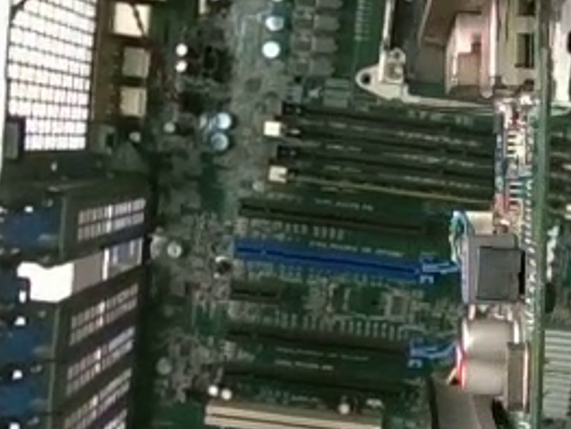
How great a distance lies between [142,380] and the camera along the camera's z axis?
1.444 ft

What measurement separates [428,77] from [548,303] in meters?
0.124

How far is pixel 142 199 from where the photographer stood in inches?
16.32

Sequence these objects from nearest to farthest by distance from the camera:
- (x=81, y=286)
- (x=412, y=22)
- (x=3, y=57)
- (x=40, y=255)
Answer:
(x=3, y=57)
(x=40, y=255)
(x=81, y=286)
(x=412, y=22)

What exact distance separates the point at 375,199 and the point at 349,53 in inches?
2.77

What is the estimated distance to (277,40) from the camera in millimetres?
415

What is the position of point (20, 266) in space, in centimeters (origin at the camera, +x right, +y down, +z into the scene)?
(-9.4, 1.9, 32.7)

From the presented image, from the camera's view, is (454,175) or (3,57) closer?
(3,57)

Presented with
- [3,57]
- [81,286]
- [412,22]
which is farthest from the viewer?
[412,22]

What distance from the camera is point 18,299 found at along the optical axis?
32.7 cm

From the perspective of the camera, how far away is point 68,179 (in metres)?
0.356

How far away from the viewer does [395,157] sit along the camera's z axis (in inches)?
16.14

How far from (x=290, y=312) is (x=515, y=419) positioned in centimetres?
29.5

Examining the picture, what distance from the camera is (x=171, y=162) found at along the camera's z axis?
1.405ft

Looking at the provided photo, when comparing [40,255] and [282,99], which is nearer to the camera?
[40,255]

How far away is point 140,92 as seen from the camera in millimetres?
411

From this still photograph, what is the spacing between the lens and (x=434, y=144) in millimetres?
407

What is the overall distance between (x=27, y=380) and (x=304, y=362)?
0.143 metres

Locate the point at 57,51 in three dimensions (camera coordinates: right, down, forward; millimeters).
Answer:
(-87, -63, 354)

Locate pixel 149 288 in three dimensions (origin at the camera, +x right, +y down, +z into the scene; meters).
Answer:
(-0.065, 0.037, 0.436)

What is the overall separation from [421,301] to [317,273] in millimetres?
53

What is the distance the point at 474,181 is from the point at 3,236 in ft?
0.685

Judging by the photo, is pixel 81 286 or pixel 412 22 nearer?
pixel 81 286
